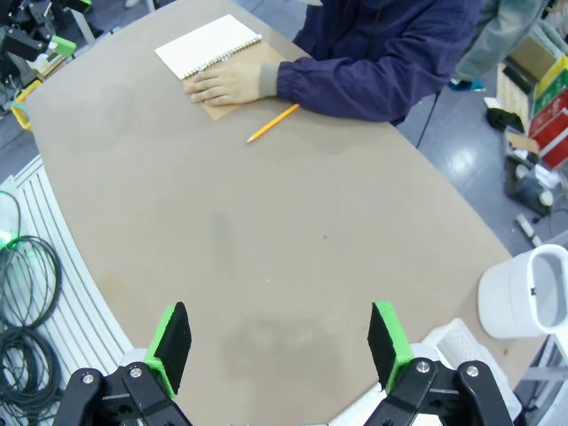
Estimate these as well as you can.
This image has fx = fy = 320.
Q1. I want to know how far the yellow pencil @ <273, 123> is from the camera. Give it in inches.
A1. approximately 22.4 in

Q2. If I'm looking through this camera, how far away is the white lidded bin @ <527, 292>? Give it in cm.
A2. approximately 34.5 cm

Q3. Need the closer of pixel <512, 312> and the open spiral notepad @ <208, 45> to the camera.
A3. pixel <512, 312>

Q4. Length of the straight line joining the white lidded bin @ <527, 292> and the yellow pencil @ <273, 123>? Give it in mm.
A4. approximately 500 mm

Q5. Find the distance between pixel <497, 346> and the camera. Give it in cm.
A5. approximately 44.4 cm

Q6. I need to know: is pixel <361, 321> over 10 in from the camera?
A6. yes

